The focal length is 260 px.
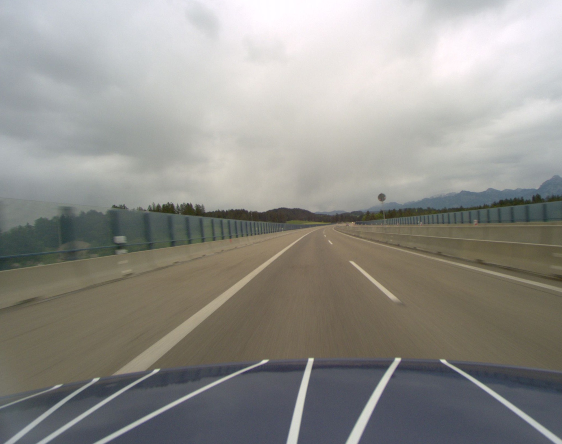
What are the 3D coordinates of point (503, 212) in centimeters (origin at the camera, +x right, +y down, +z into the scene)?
(2621, -121, 2741)

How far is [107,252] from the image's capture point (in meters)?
10.8

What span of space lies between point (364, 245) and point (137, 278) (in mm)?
16143

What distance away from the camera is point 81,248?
31.8ft

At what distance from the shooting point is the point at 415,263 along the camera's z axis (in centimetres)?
1010

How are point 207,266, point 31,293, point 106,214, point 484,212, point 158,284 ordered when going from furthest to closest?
point 484,212 → point 207,266 → point 106,214 → point 158,284 → point 31,293

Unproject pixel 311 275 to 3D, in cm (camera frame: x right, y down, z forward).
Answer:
(108, 182, 867)

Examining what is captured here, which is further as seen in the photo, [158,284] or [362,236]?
[362,236]

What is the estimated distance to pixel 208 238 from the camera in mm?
19461

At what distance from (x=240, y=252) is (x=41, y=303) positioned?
39.8ft

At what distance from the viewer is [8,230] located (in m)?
7.71

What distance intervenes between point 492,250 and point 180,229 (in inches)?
613

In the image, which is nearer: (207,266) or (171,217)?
(207,266)

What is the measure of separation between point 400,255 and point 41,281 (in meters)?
13.5

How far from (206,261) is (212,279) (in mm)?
5514

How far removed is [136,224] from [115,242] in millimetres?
1547

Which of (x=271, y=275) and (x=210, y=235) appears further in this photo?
(x=210, y=235)

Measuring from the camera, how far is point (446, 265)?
9.02 metres

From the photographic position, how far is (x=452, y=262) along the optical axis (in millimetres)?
9874

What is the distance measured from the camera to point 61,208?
919 cm

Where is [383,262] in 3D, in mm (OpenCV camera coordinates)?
(4428, 1762, 10553)

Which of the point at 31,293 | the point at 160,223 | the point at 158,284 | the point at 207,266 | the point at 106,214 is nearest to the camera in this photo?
the point at 31,293

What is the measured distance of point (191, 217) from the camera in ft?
58.4
